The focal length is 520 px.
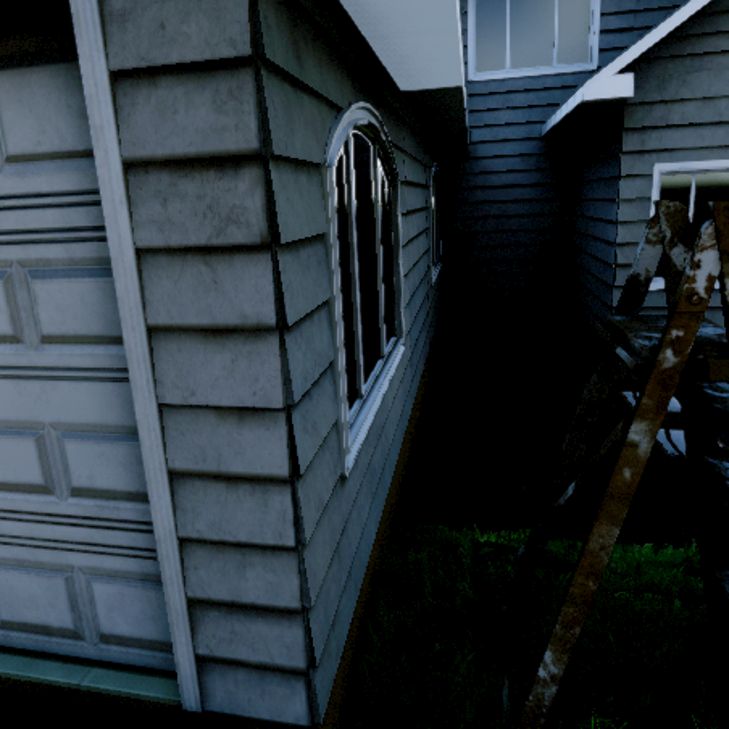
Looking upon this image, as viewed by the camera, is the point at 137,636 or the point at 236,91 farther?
the point at 137,636

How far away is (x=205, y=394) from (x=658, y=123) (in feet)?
19.2

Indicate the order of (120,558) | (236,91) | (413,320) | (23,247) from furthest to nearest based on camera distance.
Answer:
1. (413,320)
2. (120,558)
3. (23,247)
4. (236,91)

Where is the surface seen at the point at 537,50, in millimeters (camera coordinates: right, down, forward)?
(2793, -5077, 7880)

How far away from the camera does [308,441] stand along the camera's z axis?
1797mm

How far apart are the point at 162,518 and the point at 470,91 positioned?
8517 mm

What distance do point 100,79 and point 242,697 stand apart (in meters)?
2.15

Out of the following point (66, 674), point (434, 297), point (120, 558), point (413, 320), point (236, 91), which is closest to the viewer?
point (236, 91)

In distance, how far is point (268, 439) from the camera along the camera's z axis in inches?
65.7

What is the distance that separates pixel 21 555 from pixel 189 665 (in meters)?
0.87

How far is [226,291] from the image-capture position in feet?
5.04

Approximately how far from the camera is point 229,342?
1.60m

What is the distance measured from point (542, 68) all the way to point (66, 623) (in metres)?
9.11

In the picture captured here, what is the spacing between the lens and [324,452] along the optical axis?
202 centimetres

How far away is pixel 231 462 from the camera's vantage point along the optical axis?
1.72 meters

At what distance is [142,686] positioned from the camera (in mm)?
2208

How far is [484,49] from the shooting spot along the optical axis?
8.02 meters

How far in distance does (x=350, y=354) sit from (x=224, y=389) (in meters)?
1.06

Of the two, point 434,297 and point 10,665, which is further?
point 434,297

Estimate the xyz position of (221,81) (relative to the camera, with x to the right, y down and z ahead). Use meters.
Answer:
(-0.39, -0.78, 1.35)

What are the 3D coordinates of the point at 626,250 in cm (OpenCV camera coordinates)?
(301, -133, 582)

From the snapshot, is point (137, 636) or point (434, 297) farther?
point (434, 297)

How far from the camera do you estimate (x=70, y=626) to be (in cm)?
230
